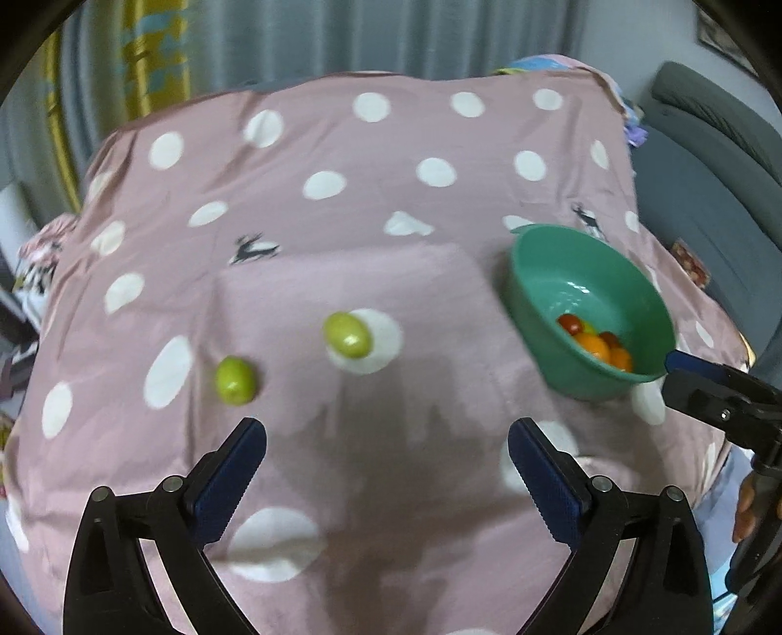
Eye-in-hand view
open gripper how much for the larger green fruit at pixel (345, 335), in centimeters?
4.8 centimeters.
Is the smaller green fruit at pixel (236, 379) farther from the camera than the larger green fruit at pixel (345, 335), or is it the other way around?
The larger green fruit.
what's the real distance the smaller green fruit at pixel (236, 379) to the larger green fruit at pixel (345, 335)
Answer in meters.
0.096 meters.
